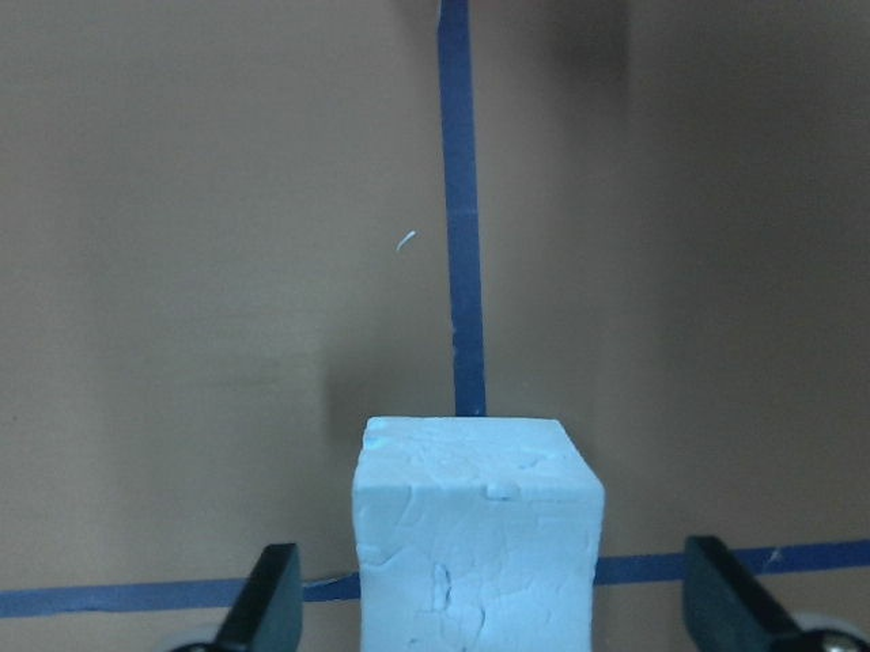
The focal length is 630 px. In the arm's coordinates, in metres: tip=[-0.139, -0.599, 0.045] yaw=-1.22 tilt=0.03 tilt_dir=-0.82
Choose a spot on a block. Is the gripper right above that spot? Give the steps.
Block: pixel (476, 537)
Where the gripper would land: (487, 554)
Gap right in the image ≈ -0.004 m
Gap up in the image ≈ 0.010 m
Image right, in the arm's axes = (cos(yaw), sin(yaw)) = (cos(-1.22), sin(-1.22)) = (0.344, -0.939)
Image up, in the arm's axes = (-sin(yaw), cos(yaw)) = (0.939, 0.344)
Move = gap right · image right + gap up · image up = -0.004 · (0.344, -0.939) + 0.010 · (0.939, 0.344) = (0.008, 0.007) m
New position = tip + move = (-0.139, -0.599) + (0.008, 0.007) = (-0.131, -0.592) m
Length of the move = √(0.008² + 0.007²) = 0.011 m
Lined up (within 0.02 m)? 0.011 < 0.02, so yes
